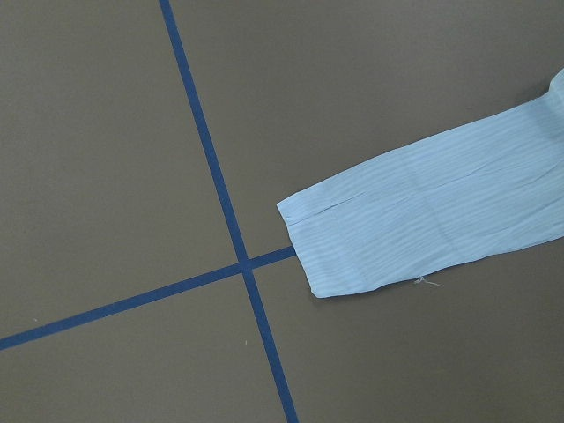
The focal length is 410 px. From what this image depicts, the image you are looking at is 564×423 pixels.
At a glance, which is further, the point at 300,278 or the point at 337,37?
the point at 337,37

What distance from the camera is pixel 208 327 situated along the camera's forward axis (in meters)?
0.379

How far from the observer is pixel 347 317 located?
38.0cm

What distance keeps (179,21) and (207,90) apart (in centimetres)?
7.9

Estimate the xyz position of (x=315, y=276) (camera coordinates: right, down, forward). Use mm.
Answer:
(31, 58, 382)

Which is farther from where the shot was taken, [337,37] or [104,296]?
[337,37]

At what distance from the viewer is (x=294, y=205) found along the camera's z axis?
0.391 metres

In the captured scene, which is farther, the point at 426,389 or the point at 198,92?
the point at 198,92

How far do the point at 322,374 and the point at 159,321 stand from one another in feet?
0.517

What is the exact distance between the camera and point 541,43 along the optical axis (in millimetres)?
413

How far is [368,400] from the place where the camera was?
371 mm

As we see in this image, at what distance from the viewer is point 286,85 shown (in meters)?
0.407

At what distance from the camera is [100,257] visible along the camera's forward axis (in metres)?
0.386

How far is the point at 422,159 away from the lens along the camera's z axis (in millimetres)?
397

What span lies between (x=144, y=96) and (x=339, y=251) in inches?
9.61

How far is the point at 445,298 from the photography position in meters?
0.382

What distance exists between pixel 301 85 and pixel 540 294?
30.2 cm

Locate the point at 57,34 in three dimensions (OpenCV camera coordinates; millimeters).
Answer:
(-228, -182, 414)

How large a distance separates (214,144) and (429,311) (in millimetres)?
258

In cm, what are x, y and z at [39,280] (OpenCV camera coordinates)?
(-22.8, 6.3, 38.4)

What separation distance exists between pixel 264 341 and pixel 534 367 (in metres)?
0.248
